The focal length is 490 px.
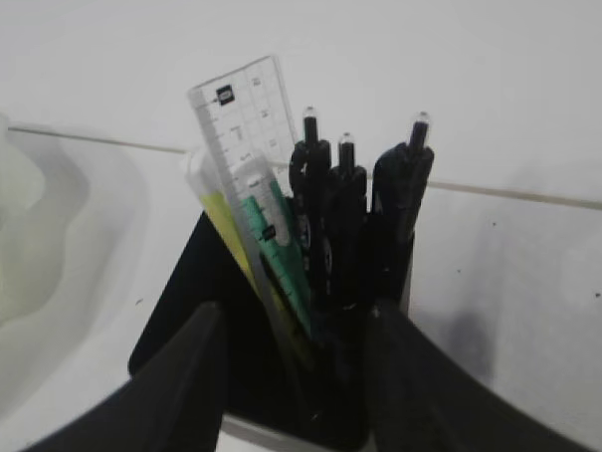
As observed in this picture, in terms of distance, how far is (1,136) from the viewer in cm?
29.1

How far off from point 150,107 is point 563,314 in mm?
296

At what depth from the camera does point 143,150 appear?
33.8 centimetres

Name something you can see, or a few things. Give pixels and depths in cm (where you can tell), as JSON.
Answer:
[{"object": "clear ruler", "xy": [243, 115]}, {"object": "yellow stick", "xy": [226, 216], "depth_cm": 16.3}]

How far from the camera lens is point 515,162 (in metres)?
0.281

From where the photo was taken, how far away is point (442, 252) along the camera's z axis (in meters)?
0.261

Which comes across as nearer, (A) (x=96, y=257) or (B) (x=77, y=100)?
(A) (x=96, y=257)

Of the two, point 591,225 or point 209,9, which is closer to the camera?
point 591,225

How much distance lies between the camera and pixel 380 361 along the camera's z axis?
102 millimetres

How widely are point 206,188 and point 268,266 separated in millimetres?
37

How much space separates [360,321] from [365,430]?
33 millimetres

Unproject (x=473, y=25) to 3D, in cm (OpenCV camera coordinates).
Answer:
(12.2, -14.2, 34.5)

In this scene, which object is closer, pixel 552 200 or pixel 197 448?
pixel 197 448

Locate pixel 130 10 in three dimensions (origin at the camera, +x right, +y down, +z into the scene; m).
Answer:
(-0.151, -0.192, 0.431)

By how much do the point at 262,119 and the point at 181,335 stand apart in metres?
0.071

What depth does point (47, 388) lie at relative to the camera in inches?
10.27

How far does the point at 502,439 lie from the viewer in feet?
0.217

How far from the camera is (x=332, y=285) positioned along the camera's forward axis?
0.527 ft
